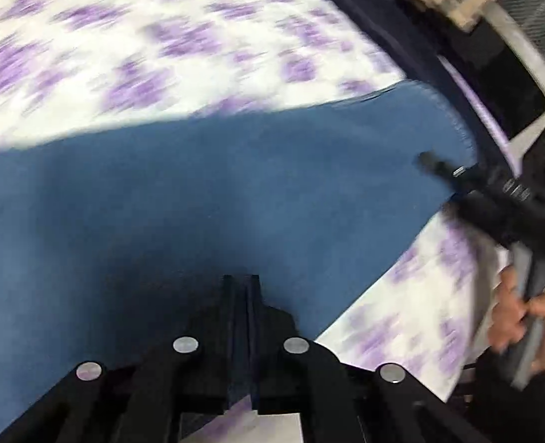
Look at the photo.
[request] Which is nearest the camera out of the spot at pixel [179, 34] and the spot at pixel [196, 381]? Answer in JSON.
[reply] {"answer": "spot at pixel [196, 381]"}
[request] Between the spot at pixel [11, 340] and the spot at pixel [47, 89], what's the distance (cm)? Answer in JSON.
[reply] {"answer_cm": 15.1}
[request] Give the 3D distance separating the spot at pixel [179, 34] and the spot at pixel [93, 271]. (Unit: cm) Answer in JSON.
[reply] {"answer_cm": 20.5}
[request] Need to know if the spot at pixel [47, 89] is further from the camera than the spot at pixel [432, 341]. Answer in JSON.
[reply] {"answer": false}
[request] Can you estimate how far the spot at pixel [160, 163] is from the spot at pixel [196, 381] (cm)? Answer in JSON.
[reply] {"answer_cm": 10.5}
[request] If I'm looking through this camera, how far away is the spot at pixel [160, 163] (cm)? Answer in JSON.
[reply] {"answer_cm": 13.9}
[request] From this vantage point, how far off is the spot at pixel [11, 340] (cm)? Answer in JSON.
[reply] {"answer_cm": 8.4}
